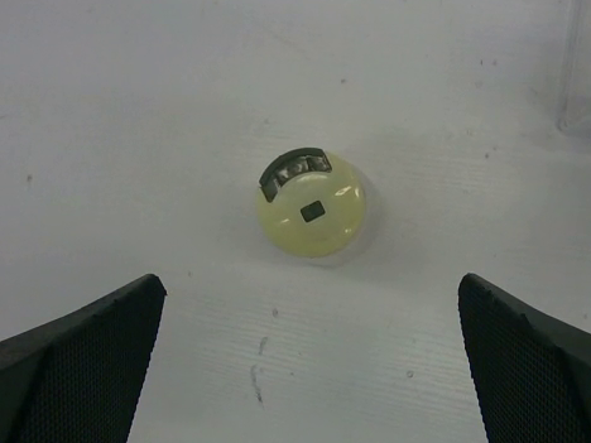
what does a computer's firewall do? it filters network traffic to block connections that aren't allowed.
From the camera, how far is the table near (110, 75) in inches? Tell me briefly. 13.4 inches or so.
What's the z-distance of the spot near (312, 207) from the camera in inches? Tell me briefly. 8.1 inches or so.
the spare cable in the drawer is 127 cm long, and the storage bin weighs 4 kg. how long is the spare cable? the spare cable is 127 cm long.
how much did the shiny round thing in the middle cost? can't tell from a photo
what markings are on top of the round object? it has a dark curved band near one edge and a small dark square near the middle.
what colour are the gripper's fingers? black or very dark grey
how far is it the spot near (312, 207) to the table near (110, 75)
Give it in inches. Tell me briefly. Somewhere around 8.2 inches.
